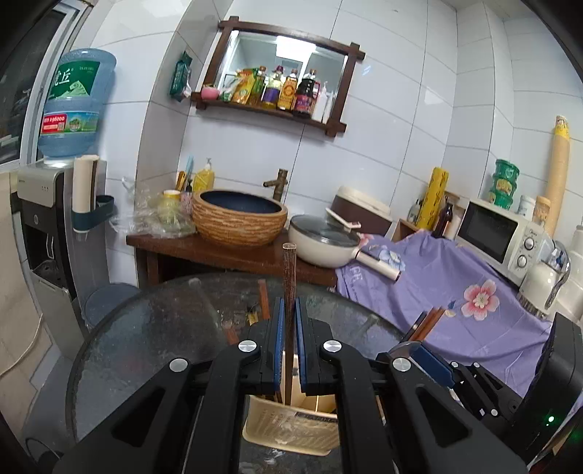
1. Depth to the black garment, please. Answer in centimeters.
Not visible
